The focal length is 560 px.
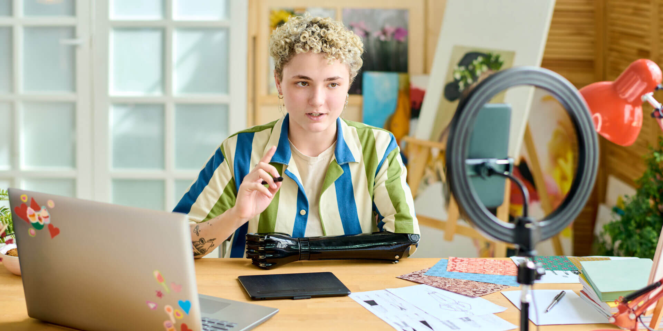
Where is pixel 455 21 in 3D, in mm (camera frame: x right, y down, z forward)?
(661, -764, 2979)

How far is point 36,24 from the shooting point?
3127 mm

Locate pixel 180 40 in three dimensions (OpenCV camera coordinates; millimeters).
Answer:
(-862, -716, 3199)

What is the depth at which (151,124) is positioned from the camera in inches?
128

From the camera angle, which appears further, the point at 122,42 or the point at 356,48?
the point at 122,42

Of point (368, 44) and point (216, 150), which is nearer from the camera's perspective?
point (216, 150)

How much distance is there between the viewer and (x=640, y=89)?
100cm

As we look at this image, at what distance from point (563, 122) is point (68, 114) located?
280cm

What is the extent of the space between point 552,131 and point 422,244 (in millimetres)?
977

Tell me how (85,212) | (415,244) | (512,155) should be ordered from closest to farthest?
(85,212), (415,244), (512,155)

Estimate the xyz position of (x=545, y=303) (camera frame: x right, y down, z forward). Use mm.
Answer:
(434, 280, 1140)

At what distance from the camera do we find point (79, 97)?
318 cm

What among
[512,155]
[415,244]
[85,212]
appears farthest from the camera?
[512,155]

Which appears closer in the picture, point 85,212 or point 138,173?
point 85,212

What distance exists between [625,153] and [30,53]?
3.36 metres

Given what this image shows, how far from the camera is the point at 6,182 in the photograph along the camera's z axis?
3.23 metres

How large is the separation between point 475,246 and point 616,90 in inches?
87.7

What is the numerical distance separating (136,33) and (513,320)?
2774 mm

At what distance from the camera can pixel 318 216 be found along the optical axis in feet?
5.19

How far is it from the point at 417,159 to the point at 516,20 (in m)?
0.88

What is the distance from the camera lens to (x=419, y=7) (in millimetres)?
3232

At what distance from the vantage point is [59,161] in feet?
10.6

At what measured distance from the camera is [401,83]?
10.5 feet
